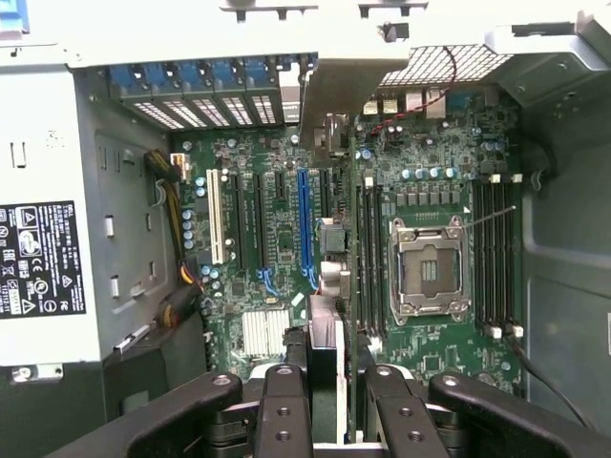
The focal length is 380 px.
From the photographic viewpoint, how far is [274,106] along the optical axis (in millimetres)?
283

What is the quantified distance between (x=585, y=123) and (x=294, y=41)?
0.22 metres

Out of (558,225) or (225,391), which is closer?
(225,391)

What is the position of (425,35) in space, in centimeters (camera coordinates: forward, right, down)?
(19.8, 6.4, -10.6)

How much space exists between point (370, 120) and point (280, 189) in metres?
0.10

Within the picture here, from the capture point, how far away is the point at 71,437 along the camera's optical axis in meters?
0.22

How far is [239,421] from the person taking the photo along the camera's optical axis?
0.10 m

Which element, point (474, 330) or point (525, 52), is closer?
point (525, 52)

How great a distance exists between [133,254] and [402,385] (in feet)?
0.73

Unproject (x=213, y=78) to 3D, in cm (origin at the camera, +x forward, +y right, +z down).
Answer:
(23.5, -5.7, -9.8)

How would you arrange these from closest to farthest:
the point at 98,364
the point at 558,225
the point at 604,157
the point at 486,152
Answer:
the point at 98,364, the point at 604,157, the point at 558,225, the point at 486,152

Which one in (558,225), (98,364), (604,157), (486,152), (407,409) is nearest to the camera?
(407,409)

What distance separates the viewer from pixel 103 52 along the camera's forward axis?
19.8 cm

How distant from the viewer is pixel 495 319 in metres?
0.36

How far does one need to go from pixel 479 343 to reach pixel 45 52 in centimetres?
40.5

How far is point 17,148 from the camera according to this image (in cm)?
20.4

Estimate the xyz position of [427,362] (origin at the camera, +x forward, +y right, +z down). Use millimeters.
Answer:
(362, 119, 124)

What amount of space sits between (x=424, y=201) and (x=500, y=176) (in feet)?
0.23

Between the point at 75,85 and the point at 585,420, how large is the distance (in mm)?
416

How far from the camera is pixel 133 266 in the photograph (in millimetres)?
264

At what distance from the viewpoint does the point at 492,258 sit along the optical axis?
355 millimetres

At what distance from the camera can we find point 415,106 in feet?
1.05

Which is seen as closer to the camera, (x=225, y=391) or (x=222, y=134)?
(x=225, y=391)
